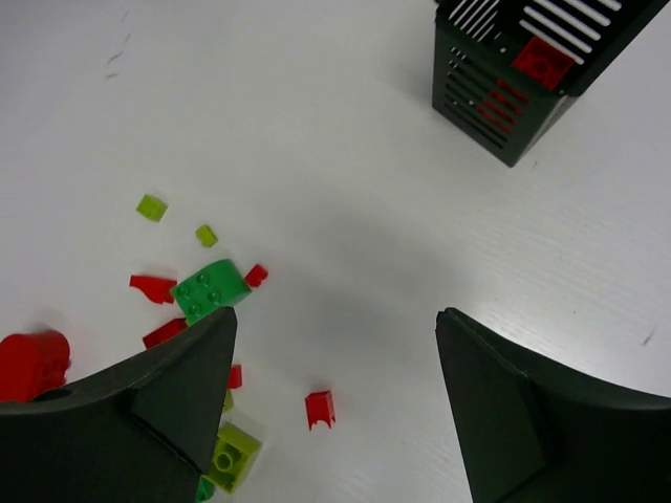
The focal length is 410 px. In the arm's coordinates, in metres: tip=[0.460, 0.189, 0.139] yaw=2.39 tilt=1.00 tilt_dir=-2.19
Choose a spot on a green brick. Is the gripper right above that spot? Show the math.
Green brick: at (217, 285)
Spot straight below the gripper: (381, 313)
Offset right in the picture ≈ -0.116 m
Offset up in the picture ≈ 0.022 m
Picture right, in the arm's axes = (cos(yaw), sin(yaw)) = (cos(2.39), sin(2.39)) = (-0.731, 0.683)
Picture up, in the arm's axes = (-sin(yaw), cos(yaw)) = (-0.683, -0.731)
Move = offset right · picture right + offset up · picture up = -0.116 · (-0.731, 0.683) + 0.022 · (-0.683, -0.731) = (0.070, -0.095) m
Goal = tip + move = (0.460, 0.189) + (0.070, -0.095) = (0.530, 0.094) m
Distance to move = √(0.070² + (-0.095)²) = 0.118 m
Lined up (within 0.02 m)? 0.118 ≥ 0.02, so no
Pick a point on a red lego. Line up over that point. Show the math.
Red lego: at (318, 402)
Spot straight below the gripper: (381, 313)
Offset right in the picture ≈ -0.044 m
Offset up in the picture ≈ -0.060 m
Picture right, in the arm's axes = (cos(yaw), sin(yaw)) = (cos(2.39), sin(2.39)) = (-0.731, 0.683)
Picture up, in the arm's axes = (-sin(yaw), cos(yaw)) = (-0.683, -0.731)
Move = offset right · picture right + offset up · picture up = -0.044 · (-0.731, 0.683) + (-0.060) · (-0.683, -0.731) = (0.073, 0.014) m
Goal = tip + move = (0.460, 0.189) + (0.073, 0.014) = (0.533, 0.203) m
Distance to move = √(0.073² + 0.014²) = 0.074 m
Lined up already (within 0.02 m)? 0.074 ≥ 0.02, so no
